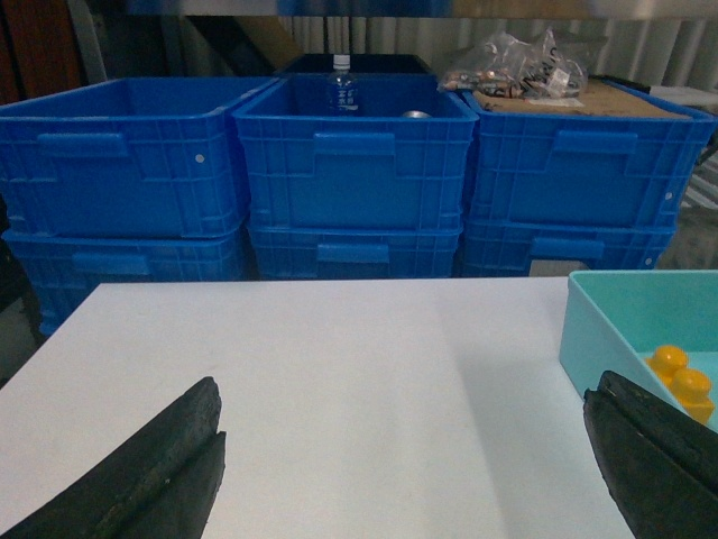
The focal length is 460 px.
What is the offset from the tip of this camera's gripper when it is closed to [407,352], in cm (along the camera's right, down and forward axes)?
(3.3, 5.5, 39.8)

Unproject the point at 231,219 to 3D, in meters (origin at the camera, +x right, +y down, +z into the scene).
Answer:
(-0.188, -0.084, 0.619)

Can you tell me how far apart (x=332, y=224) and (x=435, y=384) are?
11.45 inches

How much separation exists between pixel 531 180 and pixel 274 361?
0.43 m

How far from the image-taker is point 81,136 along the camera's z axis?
531 millimetres

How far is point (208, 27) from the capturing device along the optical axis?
1277mm

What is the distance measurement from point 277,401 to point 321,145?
12.48 inches

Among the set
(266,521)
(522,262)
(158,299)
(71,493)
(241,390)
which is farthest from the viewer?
(522,262)

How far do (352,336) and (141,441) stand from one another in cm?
44.5

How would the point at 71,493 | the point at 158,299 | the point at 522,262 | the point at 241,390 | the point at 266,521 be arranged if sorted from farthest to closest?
1. the point at 522,262
2. the point at 158,299
3. the point at 241,390
4. the point at 266,521
5. the point at 71,493

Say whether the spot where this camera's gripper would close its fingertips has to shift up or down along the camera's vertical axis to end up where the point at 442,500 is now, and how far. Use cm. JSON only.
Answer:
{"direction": "down", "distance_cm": 14.4}

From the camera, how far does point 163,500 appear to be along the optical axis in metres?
0.08

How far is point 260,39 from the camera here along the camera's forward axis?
134.3 cm

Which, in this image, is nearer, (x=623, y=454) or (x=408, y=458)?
(x=623, y=454)

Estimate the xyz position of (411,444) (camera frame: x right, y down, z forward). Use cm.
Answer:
(3.5, 14.0, 38.9)

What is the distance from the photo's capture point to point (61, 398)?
43.8 cm

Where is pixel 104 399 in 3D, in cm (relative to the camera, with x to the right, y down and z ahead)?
(-25.6, 11.4, 43.7)

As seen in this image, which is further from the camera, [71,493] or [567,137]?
[567,137]

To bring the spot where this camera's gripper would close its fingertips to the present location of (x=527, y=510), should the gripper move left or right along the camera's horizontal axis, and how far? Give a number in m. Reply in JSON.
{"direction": "right", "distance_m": 0.109}

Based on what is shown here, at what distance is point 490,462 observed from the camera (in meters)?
0.37

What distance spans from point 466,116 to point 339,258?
0.26 metres

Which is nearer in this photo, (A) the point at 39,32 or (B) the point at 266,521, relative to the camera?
(B) the point at 266,521

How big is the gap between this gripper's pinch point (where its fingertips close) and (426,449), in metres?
0.31

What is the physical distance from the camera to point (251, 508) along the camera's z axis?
0.34 meters

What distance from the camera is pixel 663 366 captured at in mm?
399

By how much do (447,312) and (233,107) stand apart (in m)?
0.38

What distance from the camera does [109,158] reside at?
0.55m
